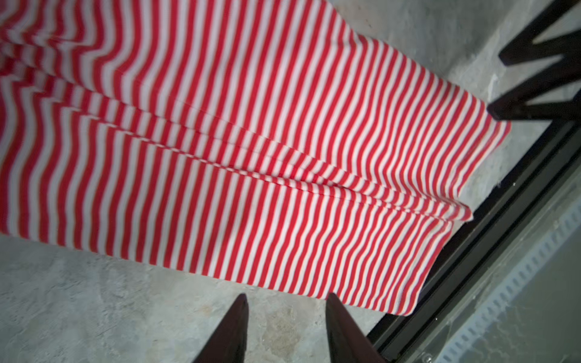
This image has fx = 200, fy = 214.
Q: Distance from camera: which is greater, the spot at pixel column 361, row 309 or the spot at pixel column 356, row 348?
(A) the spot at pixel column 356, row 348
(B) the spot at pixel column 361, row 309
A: B
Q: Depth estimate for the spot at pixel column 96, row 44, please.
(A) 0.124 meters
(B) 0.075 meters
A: A
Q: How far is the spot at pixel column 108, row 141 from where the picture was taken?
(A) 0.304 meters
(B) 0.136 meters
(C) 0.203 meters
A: B
